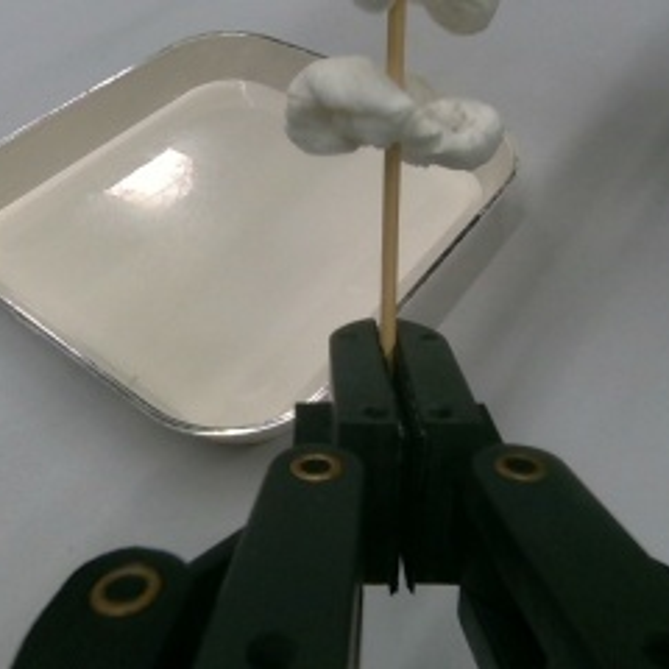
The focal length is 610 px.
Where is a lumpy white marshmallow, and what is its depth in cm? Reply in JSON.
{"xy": [352, 110], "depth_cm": 9.8}
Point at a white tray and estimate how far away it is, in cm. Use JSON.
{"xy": [171, 238], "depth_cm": 19.9}
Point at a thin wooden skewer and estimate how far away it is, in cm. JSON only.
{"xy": [391, 330], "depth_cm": 10.6}
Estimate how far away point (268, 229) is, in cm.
20.0
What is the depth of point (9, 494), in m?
0.147
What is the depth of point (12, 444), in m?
0.156
